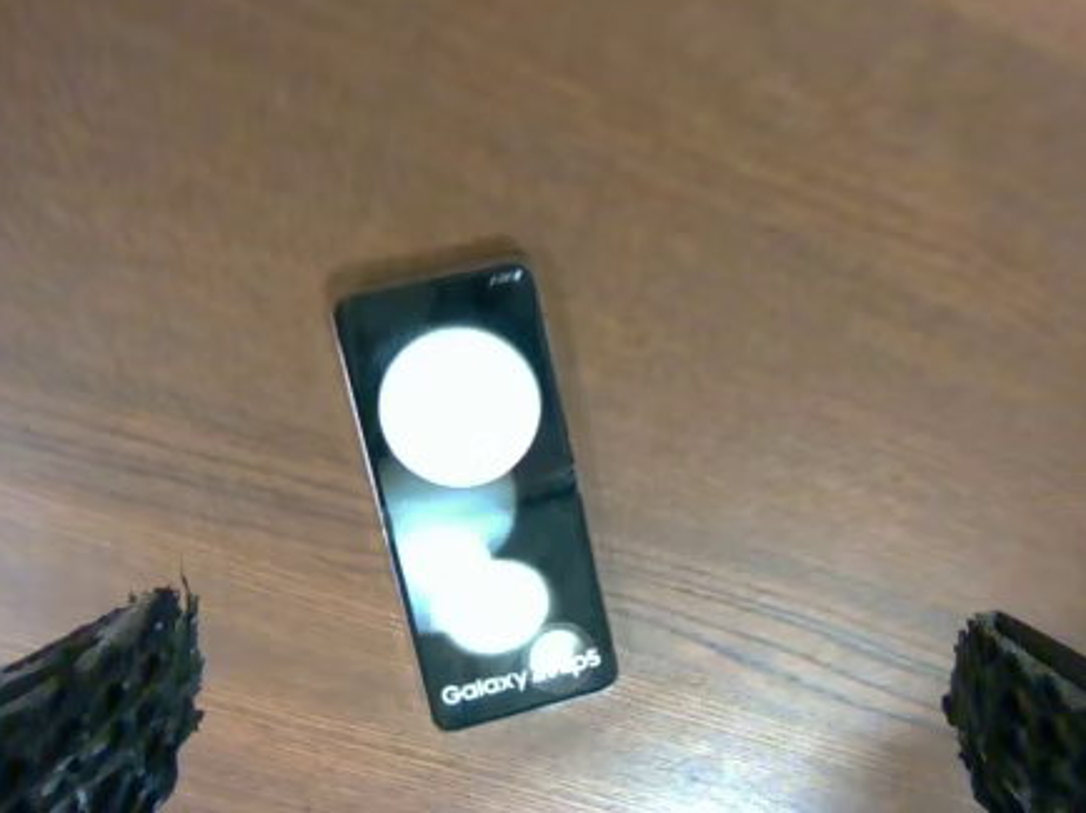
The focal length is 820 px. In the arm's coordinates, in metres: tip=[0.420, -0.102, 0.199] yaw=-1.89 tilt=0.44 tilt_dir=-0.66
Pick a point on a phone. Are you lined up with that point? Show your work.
Phone: at (444, 336)
Where the gripper would land: (498, 428)
Gap right in the picture: about -0.021 m
Gap up in the picture: about 0.035 m
Picture right, in the arm's axes = (cos(yaw), sin(yaw)) = (cos(-1.89), sin(-1.89)) = (-0.314, -0.949)
Picture up, in the arm's axes = (-sin(yaw), cos(yaw)) = (0.949, -0.314)
Move = gap right * picture right + gap up * picture up = -0.021 * (-0.314, -0.949) + 0.035 * (0.949, -0.314) = (0.040, 0.009) m
New position = tip + move = (0.420, -0.102) + (0.040, 0.009) = (0.460, -0.093) m
Distance to move = sqrt(0.040^2 + 0.009^2) = 0.041 m
Lined up (within 0.02 m)? 0.041 >= 0.02, so no
